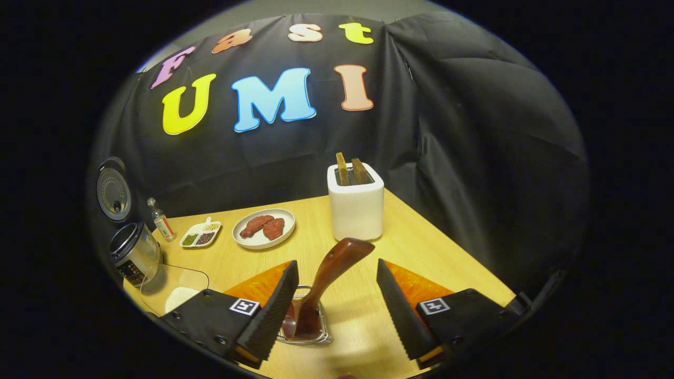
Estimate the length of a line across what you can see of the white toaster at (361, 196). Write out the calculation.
Real span ≈ 10.7 cm
Endpoints: (329, 196), (383, 197)
Span in the image = sqrt((383 - 329)^2 + (197 - 196)^2) = 54 px
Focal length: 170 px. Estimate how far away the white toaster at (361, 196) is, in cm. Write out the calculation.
Depth = focal length * real span / span in the image = 170 * 10.7 / 54 = 33.7 cm
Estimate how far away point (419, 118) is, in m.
0.703
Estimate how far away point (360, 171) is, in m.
0.362
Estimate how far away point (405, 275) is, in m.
0.106
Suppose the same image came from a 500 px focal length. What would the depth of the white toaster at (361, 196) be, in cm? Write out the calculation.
Depth = focal length * real span / span in the image = 500 * 10.7 / 54 = 99.1 cm
